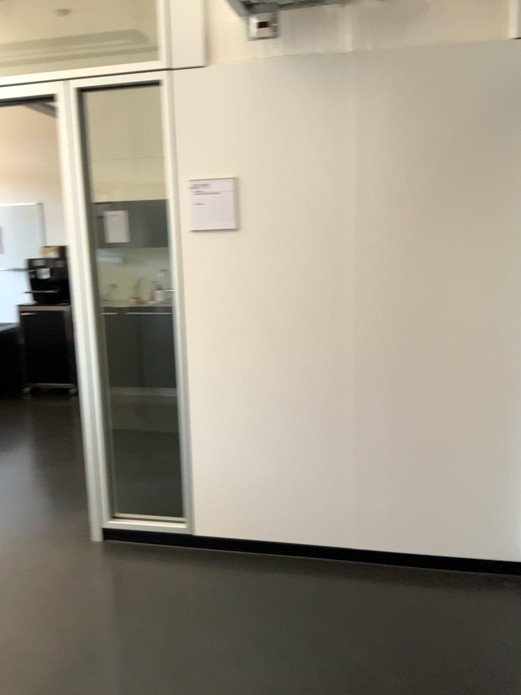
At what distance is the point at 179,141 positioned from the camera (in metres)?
2.45

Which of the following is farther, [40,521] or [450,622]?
[40,521]

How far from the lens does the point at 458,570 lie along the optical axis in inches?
98.7

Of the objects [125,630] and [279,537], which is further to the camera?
[279,537]

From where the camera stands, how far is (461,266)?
232cm

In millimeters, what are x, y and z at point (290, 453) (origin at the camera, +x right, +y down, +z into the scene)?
(128, 481, 2600)

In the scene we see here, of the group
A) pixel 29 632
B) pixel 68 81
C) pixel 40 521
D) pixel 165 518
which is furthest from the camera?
pixel 40 521

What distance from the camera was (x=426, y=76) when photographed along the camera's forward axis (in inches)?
87.6

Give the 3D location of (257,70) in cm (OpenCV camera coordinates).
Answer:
(-2, -111, 235)

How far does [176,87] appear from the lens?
2.43 metres

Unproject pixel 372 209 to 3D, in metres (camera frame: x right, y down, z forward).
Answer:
(0.44, -0.55, 2.35)

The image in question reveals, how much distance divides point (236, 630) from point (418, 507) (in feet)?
3.01

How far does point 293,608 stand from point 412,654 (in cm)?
49

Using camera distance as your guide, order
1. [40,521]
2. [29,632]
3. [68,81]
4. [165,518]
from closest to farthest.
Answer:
[29,632]
[68,81]
[165,518]
[40,521]

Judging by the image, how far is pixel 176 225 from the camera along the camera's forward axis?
8.23ft

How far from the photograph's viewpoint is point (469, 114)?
87.1 inches

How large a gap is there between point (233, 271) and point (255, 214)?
0.26 m

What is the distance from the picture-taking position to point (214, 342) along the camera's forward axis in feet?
8.46

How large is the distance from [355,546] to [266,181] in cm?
164

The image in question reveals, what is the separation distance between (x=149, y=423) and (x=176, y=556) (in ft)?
6.96

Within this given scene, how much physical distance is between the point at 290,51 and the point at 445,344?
4.36 feet

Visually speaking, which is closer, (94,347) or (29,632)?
(29,632)

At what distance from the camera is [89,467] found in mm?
2758
